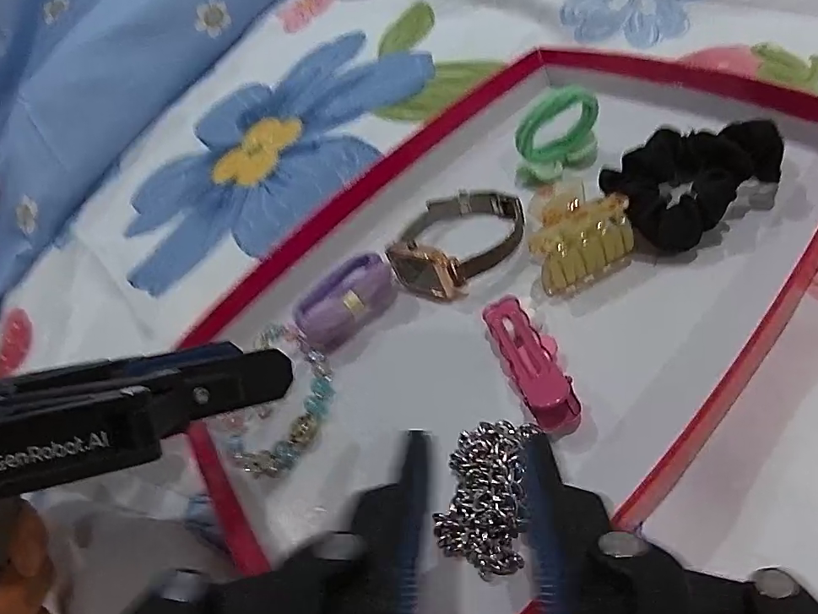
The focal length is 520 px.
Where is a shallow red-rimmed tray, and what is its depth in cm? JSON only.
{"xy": [658, 345], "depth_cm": 17.1}
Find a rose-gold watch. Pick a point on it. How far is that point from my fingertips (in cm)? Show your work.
Where the fingertips would meet: at (474, 456), depth ~ 12.9 cm
Rose-gold watch: at (428, 272), depth ~ 21.7 cm
Forward = object depth - fingertip depth = 21.7 - 12.9 = 8.8 cm
Right of the fingertips ~ -1.8 cm
Down from the fingertips ~ -5.3 cm
Distance = sqrt(forward**2 + right**2 + down**2) = sqrt(8.8**2 + (-1.8)**2 + (-5.3)**2) = 10.4 cm
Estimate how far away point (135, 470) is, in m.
0.202
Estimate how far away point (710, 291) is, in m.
0.175
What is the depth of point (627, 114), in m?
0.258
